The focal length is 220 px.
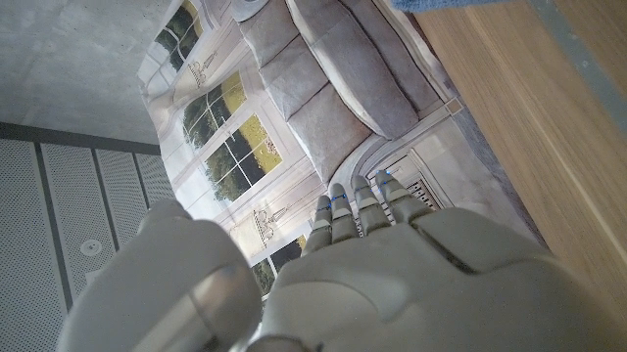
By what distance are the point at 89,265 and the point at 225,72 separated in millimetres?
1067

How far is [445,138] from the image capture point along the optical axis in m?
0.445

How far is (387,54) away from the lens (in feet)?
1.578

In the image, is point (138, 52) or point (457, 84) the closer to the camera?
point (457, 84)

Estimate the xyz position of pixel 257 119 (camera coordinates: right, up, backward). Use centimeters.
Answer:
(-14.5, 15.9, -59.9)

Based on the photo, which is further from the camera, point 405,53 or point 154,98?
point 154,98

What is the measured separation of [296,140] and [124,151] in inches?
54.67

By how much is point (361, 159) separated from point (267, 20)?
18.87 inches

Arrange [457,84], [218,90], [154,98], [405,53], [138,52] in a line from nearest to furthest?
[457,84], [405,53], [218,90], [154,98], [138,52]

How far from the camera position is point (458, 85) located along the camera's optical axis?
411 millimetres

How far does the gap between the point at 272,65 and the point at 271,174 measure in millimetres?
279

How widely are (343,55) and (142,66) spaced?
827 mm

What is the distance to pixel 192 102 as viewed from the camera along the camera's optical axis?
2.322 feet

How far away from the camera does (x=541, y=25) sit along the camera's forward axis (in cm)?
19.0

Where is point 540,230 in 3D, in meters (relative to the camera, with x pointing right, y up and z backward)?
(0.403, -0.077, -0.382)

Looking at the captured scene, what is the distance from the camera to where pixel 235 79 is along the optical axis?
66.1 centimetres

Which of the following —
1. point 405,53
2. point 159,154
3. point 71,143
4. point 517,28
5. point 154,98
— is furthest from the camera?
point 159,154

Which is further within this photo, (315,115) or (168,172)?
(168,172)

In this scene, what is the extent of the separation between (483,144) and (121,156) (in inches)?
69.09

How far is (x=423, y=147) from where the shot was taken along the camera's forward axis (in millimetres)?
460

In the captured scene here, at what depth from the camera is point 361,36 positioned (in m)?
0.499

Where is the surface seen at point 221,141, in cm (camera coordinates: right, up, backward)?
(-26.0, 11.3, -64.3)

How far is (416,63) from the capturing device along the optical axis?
0.467 m
